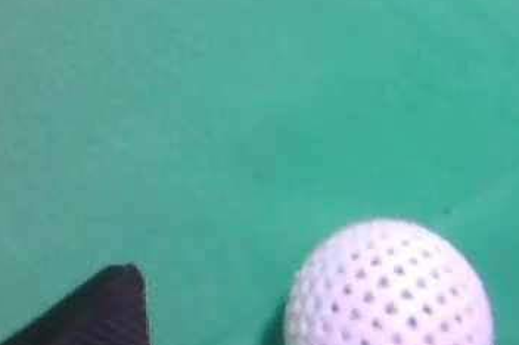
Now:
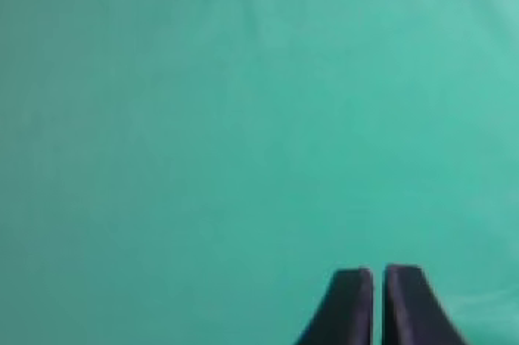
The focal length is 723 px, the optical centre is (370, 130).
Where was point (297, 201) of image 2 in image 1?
out of view
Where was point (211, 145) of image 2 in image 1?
out of view
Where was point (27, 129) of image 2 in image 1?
out of view
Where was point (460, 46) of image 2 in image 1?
out of view
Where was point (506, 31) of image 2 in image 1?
out of view
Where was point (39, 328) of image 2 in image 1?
out of view
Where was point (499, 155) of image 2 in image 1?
out of view
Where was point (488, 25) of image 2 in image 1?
out of view
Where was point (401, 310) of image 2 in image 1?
on the gripper
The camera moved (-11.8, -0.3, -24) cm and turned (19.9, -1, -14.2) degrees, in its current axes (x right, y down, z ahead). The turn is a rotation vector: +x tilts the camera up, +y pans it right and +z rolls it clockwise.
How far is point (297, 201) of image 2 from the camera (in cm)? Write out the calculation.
Match in image 1: out of view, so can't triangulate
Depth ≈ 38.5 cm
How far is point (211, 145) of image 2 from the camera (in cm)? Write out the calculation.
Match in image 1: out of view, so can't triangulate
Depth ≈ 38.9 cm
